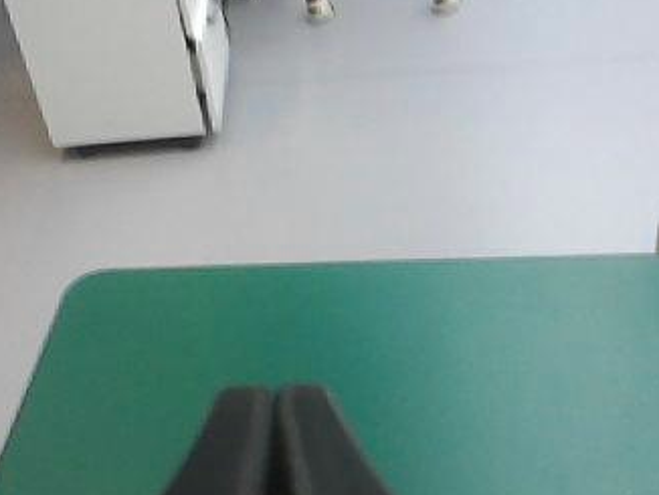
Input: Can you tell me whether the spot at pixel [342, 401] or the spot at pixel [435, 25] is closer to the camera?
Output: The spot at pixel [342, 401].
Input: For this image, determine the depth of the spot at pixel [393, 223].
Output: 6.9 feet.
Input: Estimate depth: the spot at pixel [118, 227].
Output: 7.3 feet.
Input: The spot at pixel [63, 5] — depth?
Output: 7.0 feet.
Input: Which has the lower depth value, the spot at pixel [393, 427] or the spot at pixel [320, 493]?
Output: The spot at pixel [320, 493].
